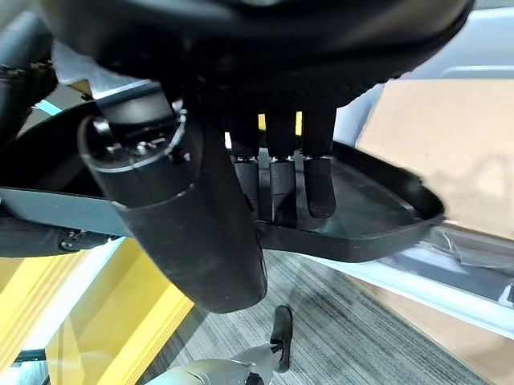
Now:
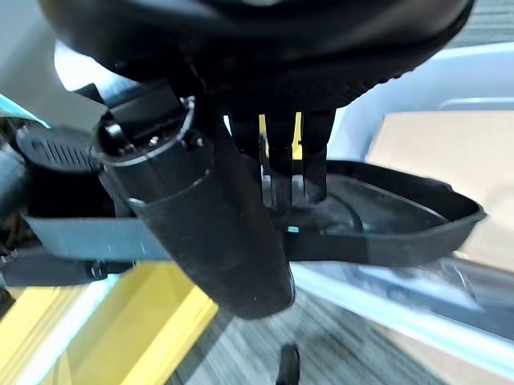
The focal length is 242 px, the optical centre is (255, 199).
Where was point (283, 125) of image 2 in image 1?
on the gripper
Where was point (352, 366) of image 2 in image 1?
[341, 325]
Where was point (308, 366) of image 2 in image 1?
[301, 325]
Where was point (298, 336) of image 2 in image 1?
[291, 299]
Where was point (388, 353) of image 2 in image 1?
[374, 313]
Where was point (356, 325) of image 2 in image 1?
[345, 288]
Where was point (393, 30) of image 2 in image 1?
on the gripper
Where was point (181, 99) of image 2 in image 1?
on the gripper
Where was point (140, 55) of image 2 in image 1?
on the gripper
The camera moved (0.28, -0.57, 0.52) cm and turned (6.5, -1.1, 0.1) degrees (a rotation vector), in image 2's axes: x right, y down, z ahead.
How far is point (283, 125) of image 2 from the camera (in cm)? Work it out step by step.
In image 1: it moves with the camera, so can't triangulate
Depth by eye: about 11.0 cm
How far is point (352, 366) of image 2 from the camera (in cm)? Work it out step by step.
In image 1: (341, 325)
Lens distortion: small
With the camera's turn undone = (341, 325) rotated by (-6.5, 1.1, -0.1) degrees = (353, 363)
Shift in y = 363 - 366 = -3 px, too small to triangulate
Depth by eye: about 62.0 cm
